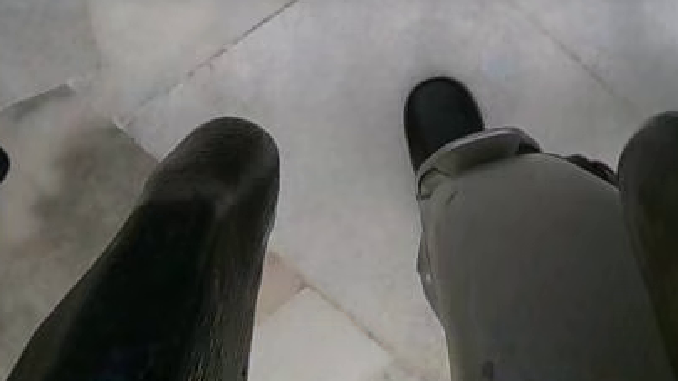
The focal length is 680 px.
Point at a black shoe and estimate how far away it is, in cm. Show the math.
Location: (440, 106)
Opposite edges: (406, 134), (470, 94)
Apparent size = √((470 - 406)² + (134 - 94)²) = 75 px
Physical size ≈ 6.5 cm
Distance from the camera = focal length × physical size / apparent size = 680 × 6.5 / 75 = 58.9 cm
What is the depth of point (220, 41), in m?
0.592
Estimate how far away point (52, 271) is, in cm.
62.6
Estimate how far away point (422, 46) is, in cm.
58.6
